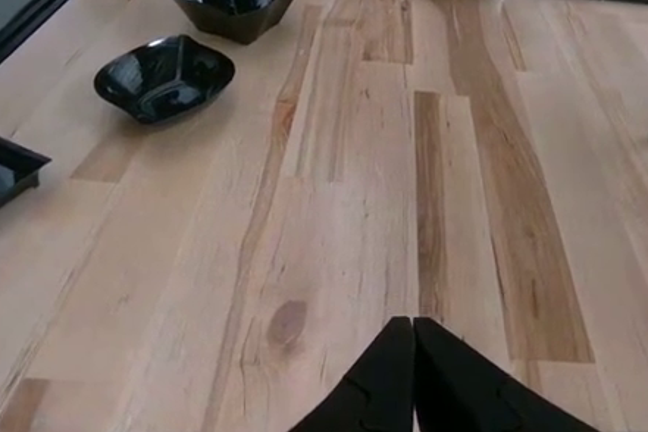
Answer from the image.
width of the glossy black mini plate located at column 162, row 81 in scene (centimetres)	8.7
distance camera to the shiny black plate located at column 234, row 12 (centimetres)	38.7
